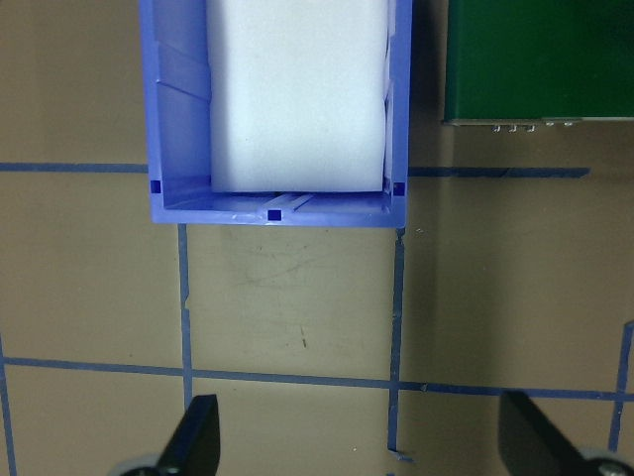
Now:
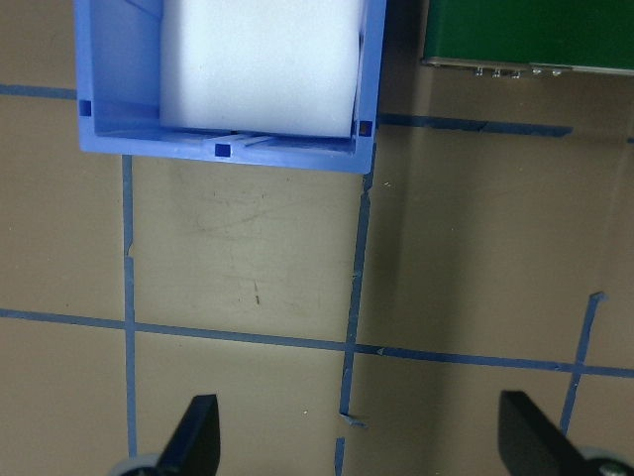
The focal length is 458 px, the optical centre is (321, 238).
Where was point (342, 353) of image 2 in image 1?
[387, 391]
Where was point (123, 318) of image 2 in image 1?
[181, 366]
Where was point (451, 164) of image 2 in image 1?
[477, 208]
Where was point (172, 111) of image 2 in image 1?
[223, 178]
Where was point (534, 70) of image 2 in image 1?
[547, 123]
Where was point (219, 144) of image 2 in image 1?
[271, 210]
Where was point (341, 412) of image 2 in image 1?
[389, 448]
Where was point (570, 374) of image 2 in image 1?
[612, 402]
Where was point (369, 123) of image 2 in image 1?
[403, 184]
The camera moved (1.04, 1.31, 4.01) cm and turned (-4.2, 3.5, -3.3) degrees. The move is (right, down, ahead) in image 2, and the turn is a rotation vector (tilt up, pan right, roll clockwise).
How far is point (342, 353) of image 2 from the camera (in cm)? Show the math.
In image 1: (387, 391)
Lens distortion: small
With the camera's turn undone = (387, 391) rotated by (4.2, -3.5, 3.3) degrees = (350, 356)
Parallax in x = 350 - 342 = 8 px, too small to triangulate
Depth by eye: about 48.7 cm
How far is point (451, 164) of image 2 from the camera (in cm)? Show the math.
In image 1: (477, 208)
Lens distortion: small
With the camera's turn undone = (477, 208) rotated by (4.2, -3.5, 3.3) degrees = (450, 183)
Parallax in y = 183 - 164 = 19 px
Pixels from centre = 183 - 238 = -55 px
Depth = (focal length * move down - pixels from centre * move ahead) / parallax = (458 * 1.31 - (-55) * 4.01) / 19 = (599.98 - (-220.55)) / 19 = 820.53 / 19 = 43.2 cm
